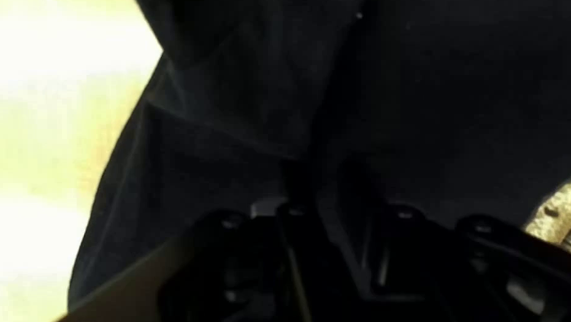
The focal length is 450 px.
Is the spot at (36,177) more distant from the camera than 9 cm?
Yes.

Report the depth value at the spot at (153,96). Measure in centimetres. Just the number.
16.2

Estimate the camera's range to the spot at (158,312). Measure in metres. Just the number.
0.087

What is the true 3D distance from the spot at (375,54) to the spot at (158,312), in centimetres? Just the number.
10.6

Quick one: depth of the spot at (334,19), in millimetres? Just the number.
144

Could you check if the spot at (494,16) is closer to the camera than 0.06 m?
No.

